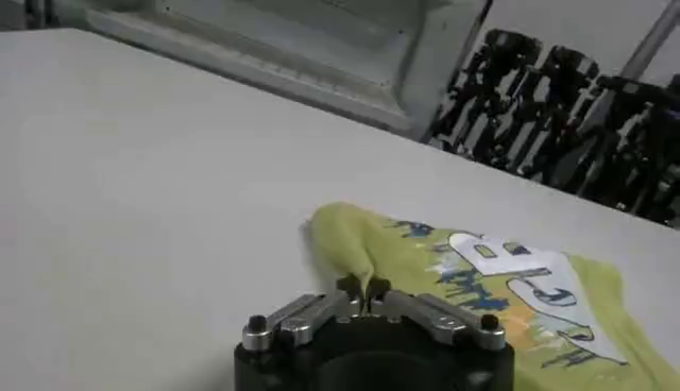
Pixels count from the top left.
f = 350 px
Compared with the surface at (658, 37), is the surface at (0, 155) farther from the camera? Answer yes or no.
No.

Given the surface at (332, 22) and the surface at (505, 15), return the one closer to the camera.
The surface at (332, 22).

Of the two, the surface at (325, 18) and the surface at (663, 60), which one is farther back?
The surface at (663, 60).

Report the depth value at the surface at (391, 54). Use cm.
130 cm.

